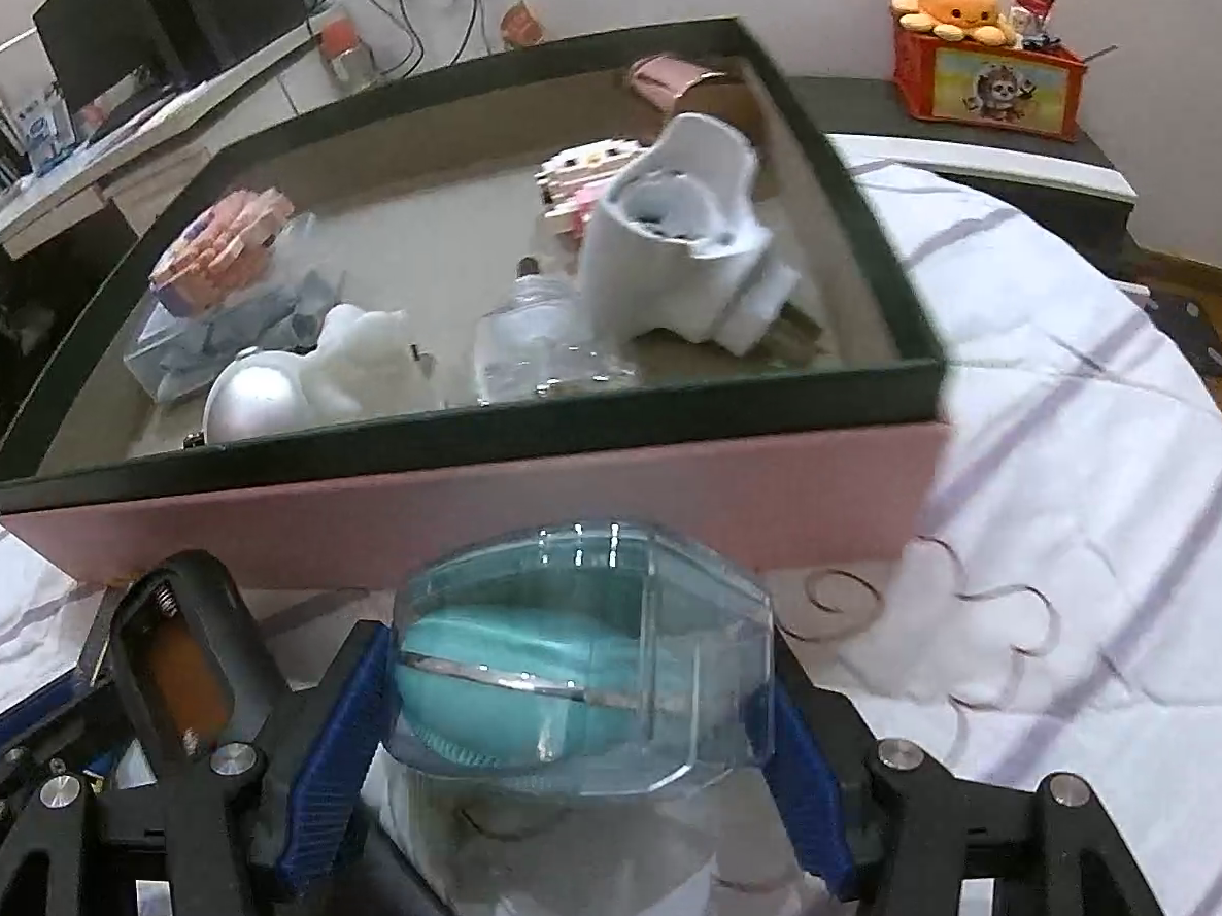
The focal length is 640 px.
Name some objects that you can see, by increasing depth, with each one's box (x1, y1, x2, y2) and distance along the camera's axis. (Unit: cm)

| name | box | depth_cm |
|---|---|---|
| white plastic device | [578, 113, 801, 357] | 14.1 |
| copper cylinder | [627, 55, 765, 145] | 21.1 |
| red pirate box | [892, 13, 1087, 140] | 68.4 |

